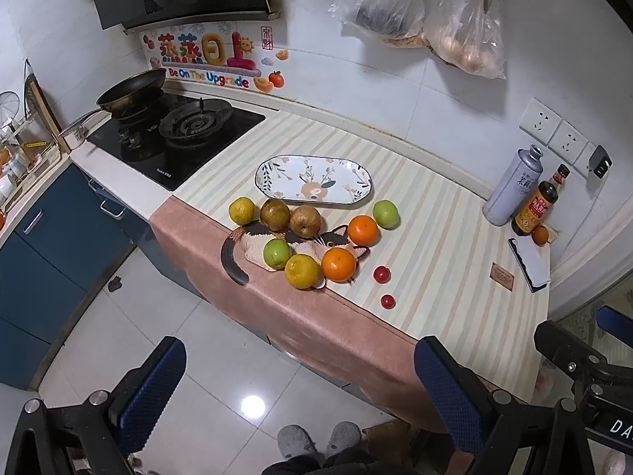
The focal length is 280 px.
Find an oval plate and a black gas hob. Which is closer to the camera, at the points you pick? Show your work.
Oval plate: at (301, 178), depth ≈ 67.0 cm
Black gas hob: at (133, 138), depth ≈ 74.7 cm
Compare the depths: 67.0 < 74.7
Closer to the camera: oval plate
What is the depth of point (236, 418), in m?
1.062
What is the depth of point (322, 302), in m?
0.515
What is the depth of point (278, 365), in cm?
119.0
